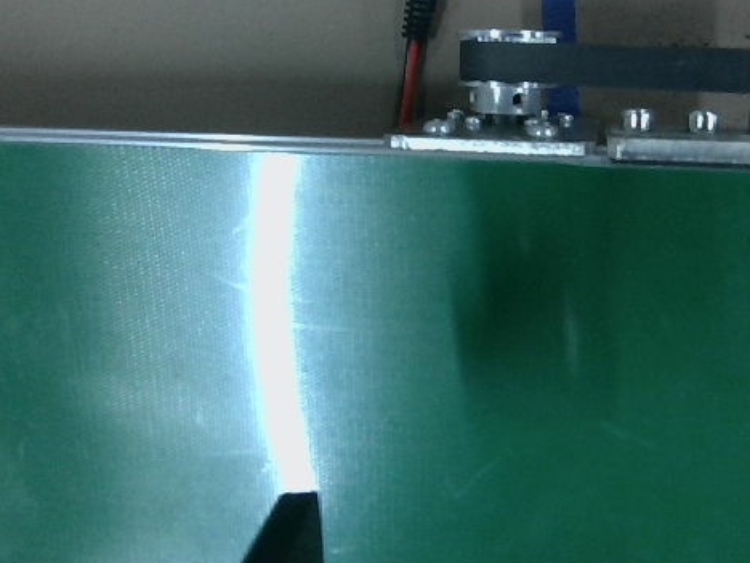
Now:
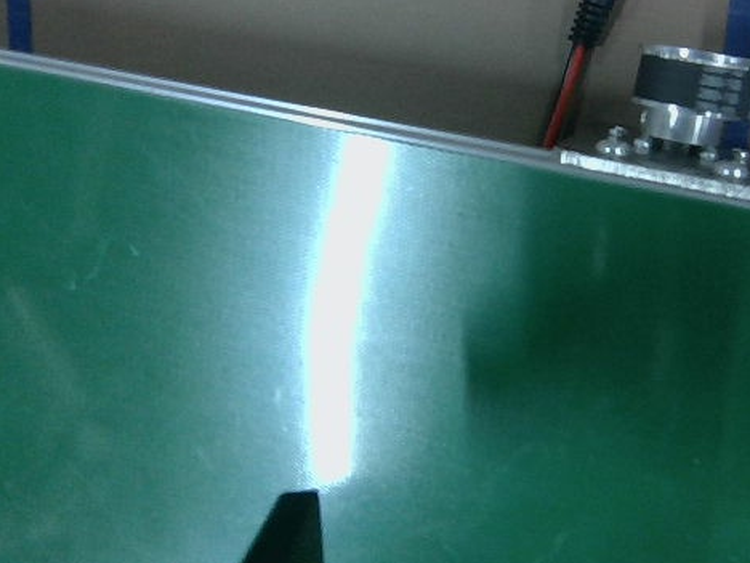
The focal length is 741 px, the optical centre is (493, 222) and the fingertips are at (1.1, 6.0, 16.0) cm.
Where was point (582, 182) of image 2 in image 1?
[412, 161]
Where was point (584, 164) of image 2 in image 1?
[411, 145]
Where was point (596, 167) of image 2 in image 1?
[423, 146]
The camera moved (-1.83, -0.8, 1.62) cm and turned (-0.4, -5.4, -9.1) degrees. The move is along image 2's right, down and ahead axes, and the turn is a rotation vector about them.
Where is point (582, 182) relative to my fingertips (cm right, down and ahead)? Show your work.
Match in image 1: (412, 161)
Lens distortion: small
Without the rotation = (412, 161) rotated by (0.4, 5.4, 9.1) degrees = (493, 150)
Disparity in x = 493 − 582 = -89 px
Pixels from centre = 493 − 493 = 0 px
Depth = (focal length × move right − pixels from centre × move ahead) ÷ disparity = (741 × (-1.83) − 0 × 1.62) ÷ (-89) = (-1356.03 − 0) ÷ (-89) = -1356.03 ÷ (-89) = 15.2 cm
Right of the camera = (x − centre x) × depth ÷ focal length = (582 − 493) × 15.2 ÷ 741 = 1.8 cm
Down from the camera = (y − centre y) × depth ÷ focal length = (182 − 222) × 15.2 ÷ 741 = -0.8 cm
From the fingertips = (right, down, depth) − fingertips = (1.8, -0.8, 15.2) − (1.1, 6.0, 16.0) = (0.7, -6.8, -0.8) cm
Between the fingers? no
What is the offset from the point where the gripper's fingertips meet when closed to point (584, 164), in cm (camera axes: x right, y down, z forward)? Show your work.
Match in image 1: (411, 145)
Lens distortion: small
Without the rotation = (411, 145) rotated by (0.4, 5.4, 9.1) degrees = (494, 134)
Disparity in x = 494 − 584 = -90 px
Pixels from centre = 494 − 493 = 1 px
Depth = (focal length × move right − pixels from centre × move ahead) ÷ disparity = (741 × (-1.83) − 1 × 1.62) ÷ (-90) = (-1356.03 − 1.62) ÷ (-90) = -1357.65 ÷ (-90) = 15.1 cm
Right of the camera = (x − centre x) × depth ÷ focal length = (584 − 493) × 15.1 ÷ 741 = 1.9 cm
Down from the camera = (y − centre y) × depth ÷ focal length = (164 − 222) × 15.1 ÷ 741 = -1.2 cm
From the fingertips = (right, down, depth) − fingertips = (1.9, -1.2, 15.1) − (1.1, 6.0, 16.0) = (0.8, -7.2, -0.9) cm
Between the fingers? no
